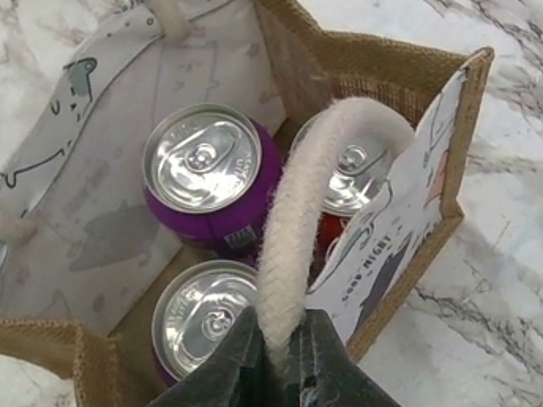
The scene depth at pixel (89, 227) is 30.6 cm.
The scene depth at pixel (103, 392) is 22.2 cm.
The scene depth at pixel (445, 85) is 22.6 cm.
The scene depth at pixel (35, 336) is 22.8 cm.
The scene depth at pixel (270, 328) is 12.3 cm.
The scene depth at pixel (29, 82) is 45.7 cm.
